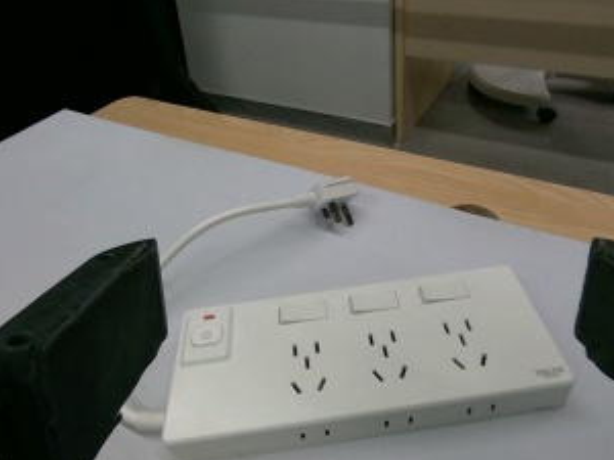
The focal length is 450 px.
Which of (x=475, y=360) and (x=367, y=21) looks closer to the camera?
(x=475, y=360)

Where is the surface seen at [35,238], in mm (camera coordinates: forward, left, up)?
(409, 242, -7)

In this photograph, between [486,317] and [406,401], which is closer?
[406,401]

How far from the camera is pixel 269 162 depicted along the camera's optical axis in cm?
45.7

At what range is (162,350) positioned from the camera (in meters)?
0.295

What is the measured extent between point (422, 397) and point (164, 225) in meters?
0.270

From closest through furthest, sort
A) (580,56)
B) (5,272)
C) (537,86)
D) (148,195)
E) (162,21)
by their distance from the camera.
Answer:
(5,272)
(148,195)
(580,56)
(162,21)
(537,86)

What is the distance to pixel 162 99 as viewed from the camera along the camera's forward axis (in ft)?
5.218

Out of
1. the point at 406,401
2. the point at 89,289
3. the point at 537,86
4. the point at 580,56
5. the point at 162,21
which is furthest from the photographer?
the point at 537,86

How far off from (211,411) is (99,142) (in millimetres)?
415

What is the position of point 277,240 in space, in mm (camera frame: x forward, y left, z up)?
(365, 24, -8)

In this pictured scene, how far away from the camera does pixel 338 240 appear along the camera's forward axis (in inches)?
14.00

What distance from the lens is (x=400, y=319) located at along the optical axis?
10.24 inches

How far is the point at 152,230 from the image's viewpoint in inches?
15.59

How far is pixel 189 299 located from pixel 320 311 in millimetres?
108

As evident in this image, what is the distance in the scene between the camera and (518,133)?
63.58 inches

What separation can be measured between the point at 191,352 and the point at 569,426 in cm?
21.0

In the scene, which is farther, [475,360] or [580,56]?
[580,56]

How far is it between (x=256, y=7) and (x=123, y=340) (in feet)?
5.639

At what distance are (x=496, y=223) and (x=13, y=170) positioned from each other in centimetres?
50.8

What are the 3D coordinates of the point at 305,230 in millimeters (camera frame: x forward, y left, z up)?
(371, 0, 0)

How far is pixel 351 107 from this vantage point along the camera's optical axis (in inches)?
64.48

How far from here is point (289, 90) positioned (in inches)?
68.38
